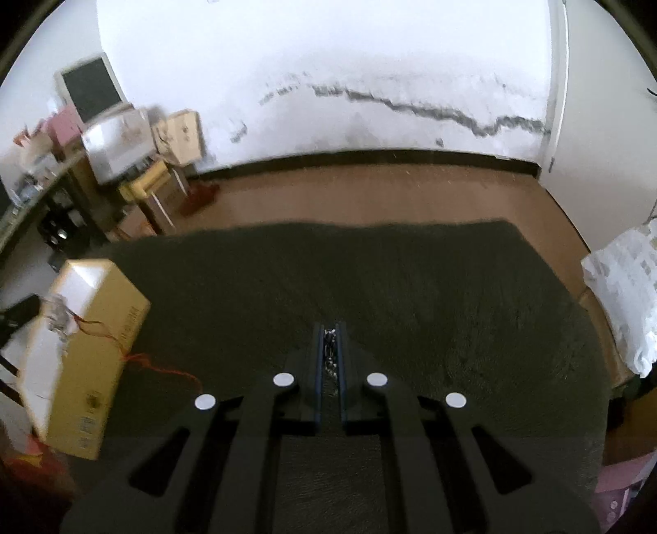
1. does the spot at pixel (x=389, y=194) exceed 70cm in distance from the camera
yes
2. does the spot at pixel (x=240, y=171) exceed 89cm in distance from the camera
yes
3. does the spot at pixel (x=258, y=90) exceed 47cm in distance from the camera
yes
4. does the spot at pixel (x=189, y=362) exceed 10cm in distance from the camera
yes
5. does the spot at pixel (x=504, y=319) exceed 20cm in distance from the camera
yes
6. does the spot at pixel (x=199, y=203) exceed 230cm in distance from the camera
no
